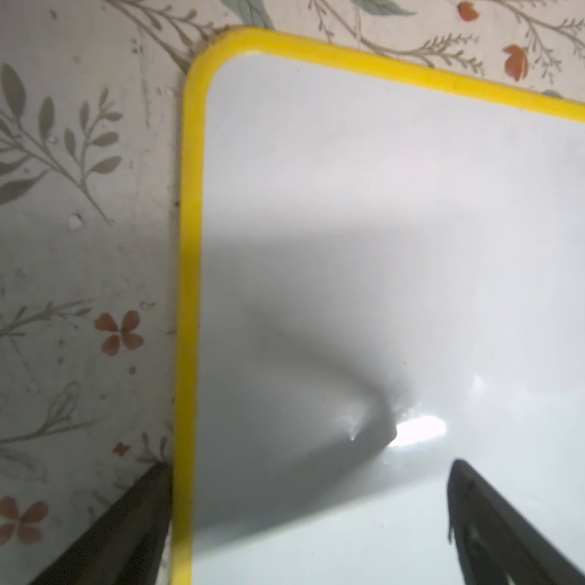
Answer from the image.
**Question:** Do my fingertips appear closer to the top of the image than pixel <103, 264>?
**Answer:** No.

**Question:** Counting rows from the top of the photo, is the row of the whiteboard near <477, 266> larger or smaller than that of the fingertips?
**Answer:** Smaller.

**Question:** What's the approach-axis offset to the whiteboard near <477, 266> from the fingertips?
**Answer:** 45 mm.

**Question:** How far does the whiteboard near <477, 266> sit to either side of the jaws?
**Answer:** 61 mm to the right.

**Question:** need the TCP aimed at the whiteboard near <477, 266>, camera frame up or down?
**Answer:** Up.

